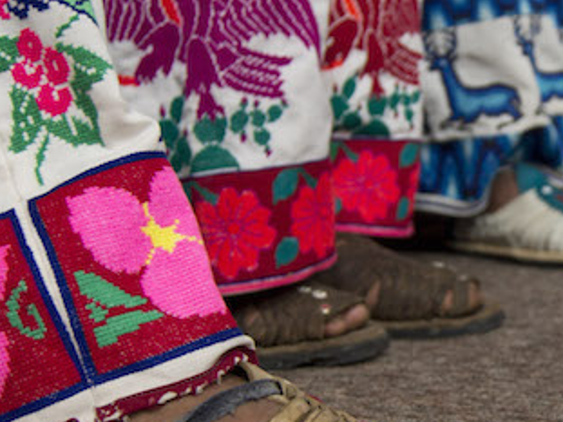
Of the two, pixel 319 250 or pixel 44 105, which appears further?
pixel 319 250

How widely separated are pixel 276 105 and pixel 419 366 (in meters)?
0.25

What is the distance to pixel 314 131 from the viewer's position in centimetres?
95

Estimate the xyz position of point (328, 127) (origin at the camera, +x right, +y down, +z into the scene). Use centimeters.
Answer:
(4, -7, 98)

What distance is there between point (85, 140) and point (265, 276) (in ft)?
1.29

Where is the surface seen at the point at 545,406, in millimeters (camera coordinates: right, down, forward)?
(195, 144, 827)

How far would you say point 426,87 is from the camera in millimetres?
1351

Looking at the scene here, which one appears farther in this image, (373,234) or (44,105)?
(373,234)

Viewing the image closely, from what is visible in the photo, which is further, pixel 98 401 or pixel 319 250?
pixel 319 250

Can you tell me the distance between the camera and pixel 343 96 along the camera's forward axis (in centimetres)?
115

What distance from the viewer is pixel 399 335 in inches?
42.3

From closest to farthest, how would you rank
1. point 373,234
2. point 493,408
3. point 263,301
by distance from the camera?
1. point 493,408
2. point 263,301
3. point 373,234

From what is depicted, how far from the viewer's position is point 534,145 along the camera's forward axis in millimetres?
1460

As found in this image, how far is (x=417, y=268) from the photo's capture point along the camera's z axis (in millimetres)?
1103

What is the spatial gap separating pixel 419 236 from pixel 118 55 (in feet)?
2.10

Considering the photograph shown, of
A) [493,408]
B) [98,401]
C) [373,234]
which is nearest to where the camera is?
[98,401]

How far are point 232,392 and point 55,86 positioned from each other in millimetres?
180

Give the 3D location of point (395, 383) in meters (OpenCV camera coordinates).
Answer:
(0.09, 0.14, 0.92)

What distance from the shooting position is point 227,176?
0.94 metres

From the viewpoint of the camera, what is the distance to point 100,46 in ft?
1.98

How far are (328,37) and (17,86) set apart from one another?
0.57 m

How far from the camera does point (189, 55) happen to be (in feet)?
3.02

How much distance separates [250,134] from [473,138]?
478mm
